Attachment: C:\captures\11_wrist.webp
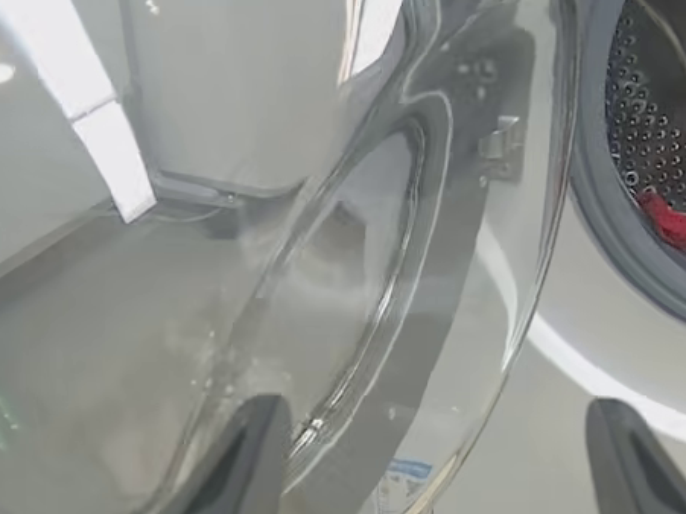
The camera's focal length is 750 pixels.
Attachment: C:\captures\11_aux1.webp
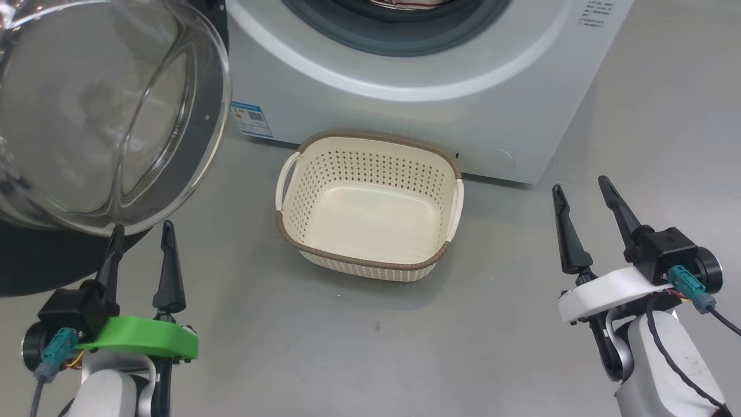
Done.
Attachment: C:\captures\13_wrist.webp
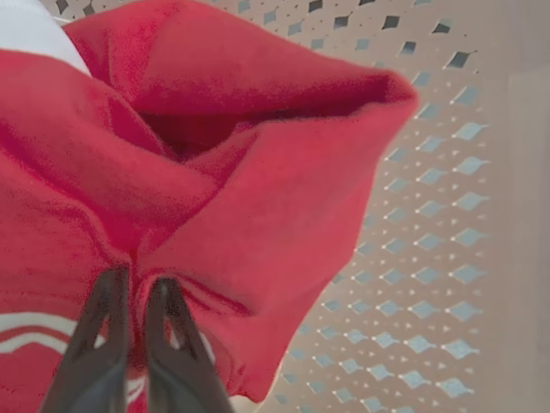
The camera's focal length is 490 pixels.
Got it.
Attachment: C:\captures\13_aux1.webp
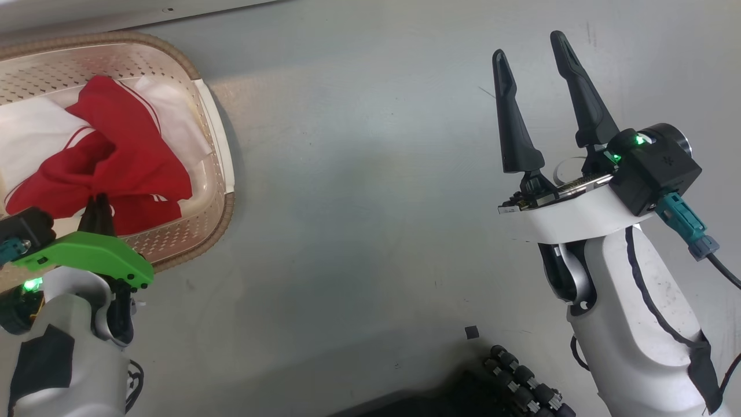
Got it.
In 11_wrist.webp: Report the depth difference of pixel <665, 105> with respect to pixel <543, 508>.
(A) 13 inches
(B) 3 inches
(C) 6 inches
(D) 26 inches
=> (C)
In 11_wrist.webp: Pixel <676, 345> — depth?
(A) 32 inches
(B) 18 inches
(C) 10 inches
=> (B)
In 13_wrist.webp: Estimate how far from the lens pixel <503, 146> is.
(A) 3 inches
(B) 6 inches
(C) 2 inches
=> (B)
